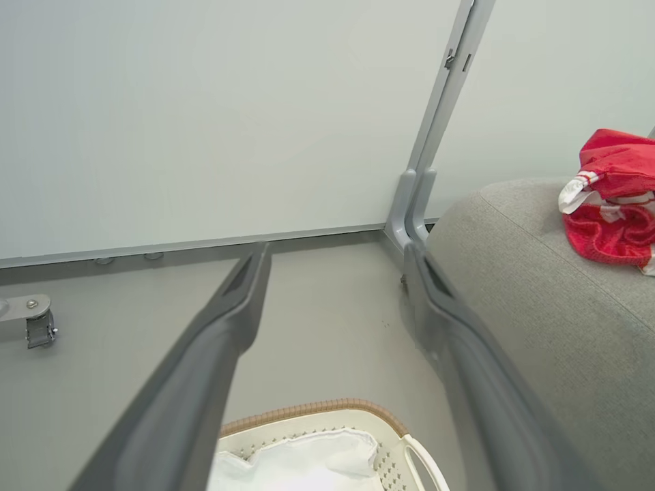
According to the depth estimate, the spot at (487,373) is 6.9 cm from the camera.
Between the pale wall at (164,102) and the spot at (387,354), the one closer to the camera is the pale wall at (164,102).
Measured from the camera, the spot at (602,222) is 42.9 cm away.
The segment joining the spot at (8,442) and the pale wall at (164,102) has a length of 56.4 cm.
